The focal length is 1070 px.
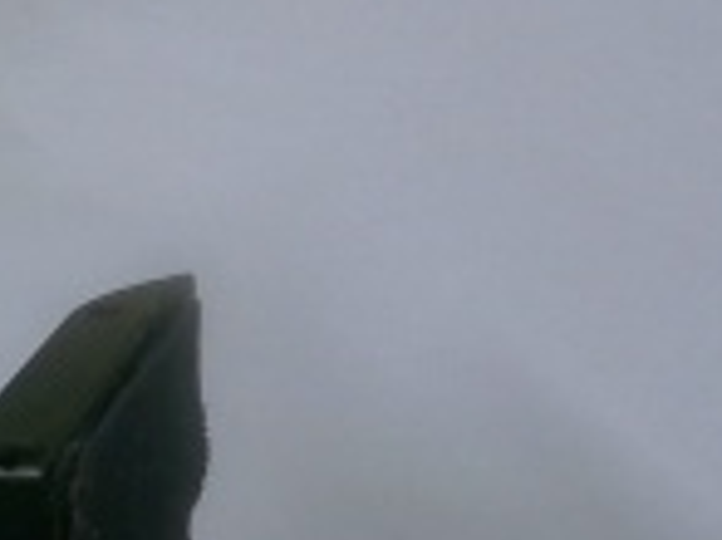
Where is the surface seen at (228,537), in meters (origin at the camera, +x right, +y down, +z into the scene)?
(-0.026, 0.053, 0.209)

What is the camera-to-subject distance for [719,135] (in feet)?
0.935

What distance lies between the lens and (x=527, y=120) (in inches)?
11.23

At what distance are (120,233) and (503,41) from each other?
0.123m

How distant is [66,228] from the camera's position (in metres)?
0.256

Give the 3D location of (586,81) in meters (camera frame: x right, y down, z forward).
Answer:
(0.063, -0.052, 0.295)

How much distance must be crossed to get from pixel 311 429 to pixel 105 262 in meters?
0.065

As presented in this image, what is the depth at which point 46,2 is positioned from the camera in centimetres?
30.7

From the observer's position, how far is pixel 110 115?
0.280 metres

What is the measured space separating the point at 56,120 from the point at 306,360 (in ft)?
0.321

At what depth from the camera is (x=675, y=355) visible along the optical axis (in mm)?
240

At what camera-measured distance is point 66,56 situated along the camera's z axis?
29.3cm

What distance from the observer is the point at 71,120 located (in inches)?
10.95

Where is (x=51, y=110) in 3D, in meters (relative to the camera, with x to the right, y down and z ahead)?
(-0.079, -0.041, 0.280)

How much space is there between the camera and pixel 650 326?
0.245m

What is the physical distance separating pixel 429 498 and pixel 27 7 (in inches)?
7.21

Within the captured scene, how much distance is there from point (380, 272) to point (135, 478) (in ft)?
0.565
